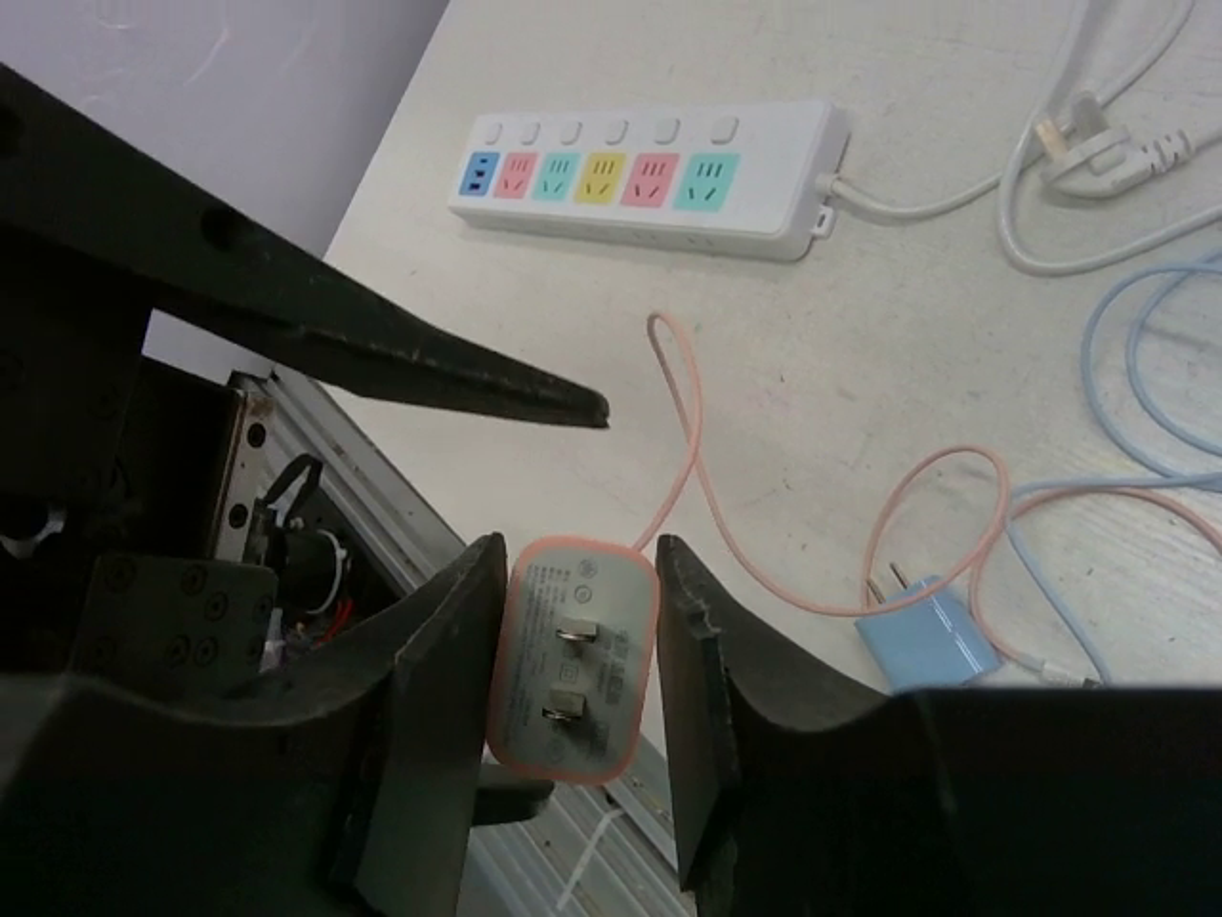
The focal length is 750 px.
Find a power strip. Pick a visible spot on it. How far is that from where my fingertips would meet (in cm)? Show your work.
Where the fingertips would meet: at (579, 553), depth ≈ 14.9 cm
Power strip: at (650, 176), depth ≈ 44.6 cm
Forward = object depth - fingertip depth = 44.6 - 14.9 = 29.7 cm
Right of the fingertips ≈ 2.9 cm
Down from the fingertips ≈ -19.2 cm
Distance = √(forward² + right² + down²) = √(29.7² + 2.9² + (-19.2)²) = 35.5 cm
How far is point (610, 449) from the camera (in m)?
0.461
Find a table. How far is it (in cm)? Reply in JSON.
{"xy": [860, 344], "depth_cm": 37.5}
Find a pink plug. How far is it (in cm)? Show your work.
Location: (573, 660)
Opposite edges: (554, 779), (593, 541)
Size in the image = √((593 - 554)² + (779 - 541)²) = 241 px
Real size ≈ 4.0 cm
Distance from the camera = focal length × real size / size in the image = 750 × 4.0 / 241 = 12.4 cm
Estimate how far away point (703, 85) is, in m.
0.476
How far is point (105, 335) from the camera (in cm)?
13.5
